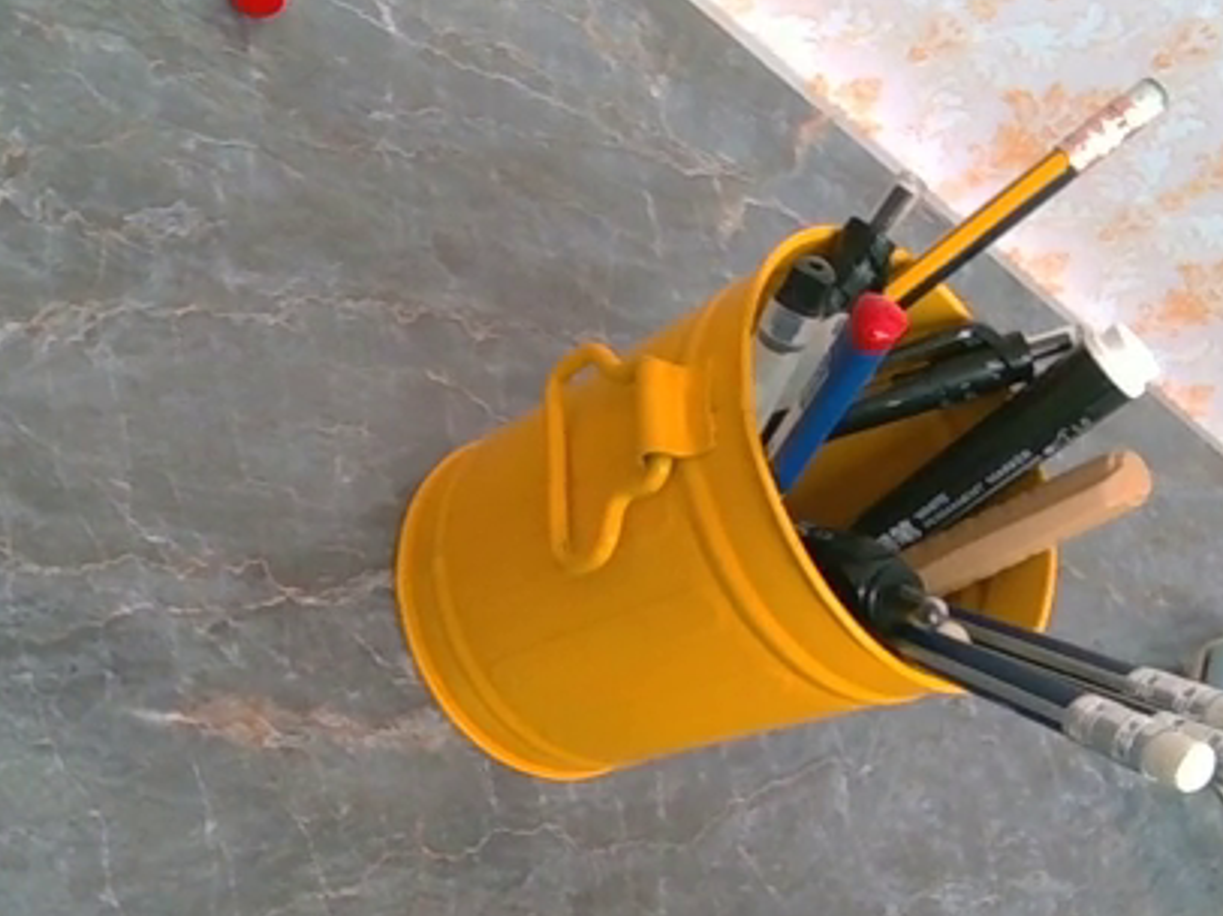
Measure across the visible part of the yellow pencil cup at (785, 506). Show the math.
Real size ~ 13.8 cm
Edges: (431, 691), (984, 403)
Size in pixels = sqrt((984 - 431)**2 + (691 - 403)**2) = 624 px
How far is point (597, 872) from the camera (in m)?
0.302
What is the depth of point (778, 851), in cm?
34.4
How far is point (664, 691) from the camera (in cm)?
23.9
